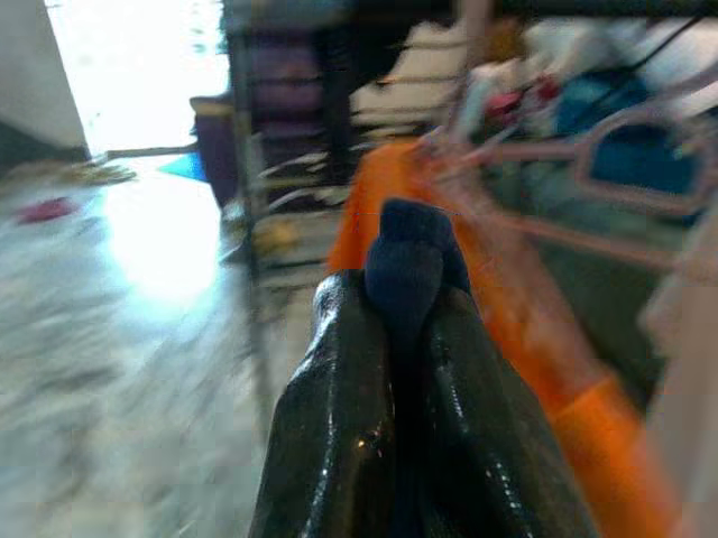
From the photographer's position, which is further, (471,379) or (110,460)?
(110,460)

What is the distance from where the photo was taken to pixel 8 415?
994mm

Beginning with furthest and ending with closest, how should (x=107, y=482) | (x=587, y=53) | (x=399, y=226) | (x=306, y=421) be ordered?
(x=587, y=53) > (x=107, y=482) > (x=399, y=226) > (x=306, y=421)

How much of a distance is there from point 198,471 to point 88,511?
0.20 m

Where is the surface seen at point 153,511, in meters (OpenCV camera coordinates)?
(-0.387, 0.457, 0.829)

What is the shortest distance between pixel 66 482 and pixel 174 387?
0.899 feet

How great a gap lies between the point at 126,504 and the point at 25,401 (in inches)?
15.95

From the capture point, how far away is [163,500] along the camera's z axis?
0.85 metres

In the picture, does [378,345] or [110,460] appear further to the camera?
[110,460]

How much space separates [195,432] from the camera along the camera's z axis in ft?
3.17

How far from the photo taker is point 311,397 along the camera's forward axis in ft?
0.20

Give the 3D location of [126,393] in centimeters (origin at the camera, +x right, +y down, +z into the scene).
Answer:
(-55.4, 30.1, 105.2)

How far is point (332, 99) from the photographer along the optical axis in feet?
3.06

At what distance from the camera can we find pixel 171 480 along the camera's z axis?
34.54 inches

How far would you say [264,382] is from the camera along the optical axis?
83.1 centimetres

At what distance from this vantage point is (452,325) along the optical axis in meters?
0.07

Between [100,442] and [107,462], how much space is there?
0.06 metres

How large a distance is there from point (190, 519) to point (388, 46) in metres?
1.00

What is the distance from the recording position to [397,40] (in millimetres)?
919

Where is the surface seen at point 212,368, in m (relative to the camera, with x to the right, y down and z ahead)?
(-0.376, 0.257, 1.132)

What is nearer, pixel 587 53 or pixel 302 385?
pixel 302 385

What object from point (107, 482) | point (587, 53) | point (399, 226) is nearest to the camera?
point (399, 226)

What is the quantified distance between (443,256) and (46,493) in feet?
3.54
